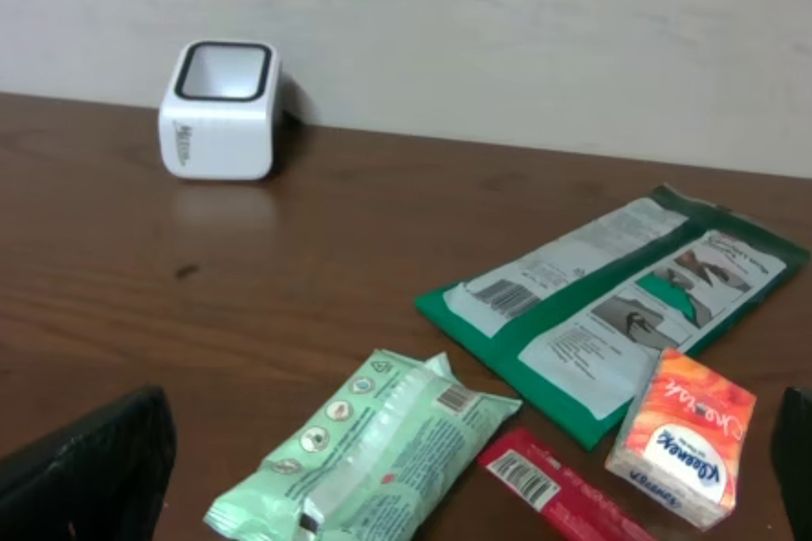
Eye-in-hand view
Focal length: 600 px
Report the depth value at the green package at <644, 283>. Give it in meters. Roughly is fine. 0.40
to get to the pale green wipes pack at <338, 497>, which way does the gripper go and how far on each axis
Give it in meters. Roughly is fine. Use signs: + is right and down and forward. [-0.05, 0.13, 0.10]
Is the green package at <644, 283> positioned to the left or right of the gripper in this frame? right
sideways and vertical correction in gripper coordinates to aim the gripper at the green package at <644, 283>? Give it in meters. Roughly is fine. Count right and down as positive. [0.12, 0.13]
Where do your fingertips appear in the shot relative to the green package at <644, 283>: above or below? below
